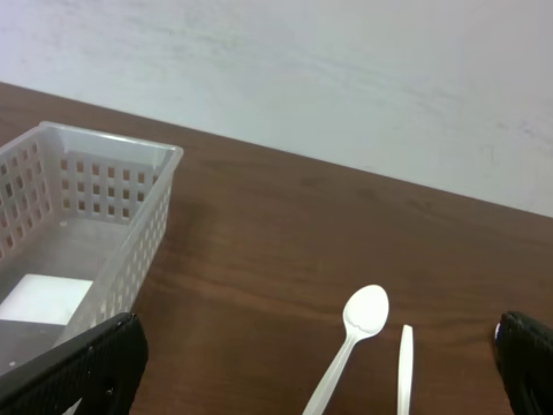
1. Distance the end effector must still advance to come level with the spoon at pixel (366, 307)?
20 centimetres in the pointing direction.
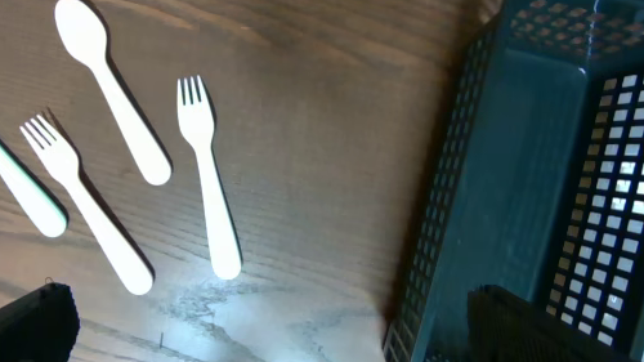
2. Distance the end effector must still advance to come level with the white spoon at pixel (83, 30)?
26 centimetres in the pointing direction.
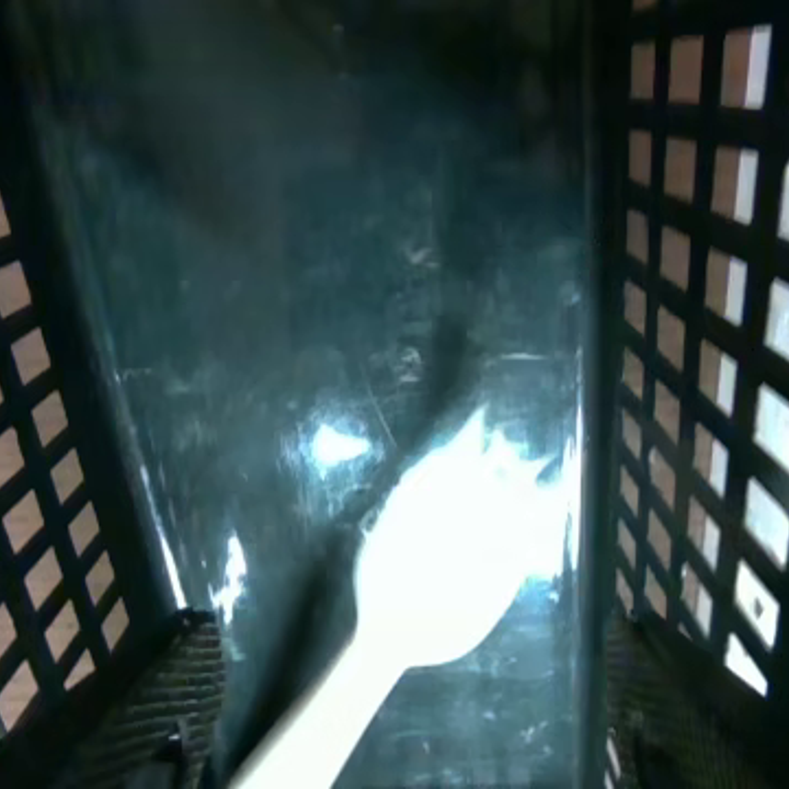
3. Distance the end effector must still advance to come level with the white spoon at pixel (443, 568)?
6 centimetres in the pointing direction.
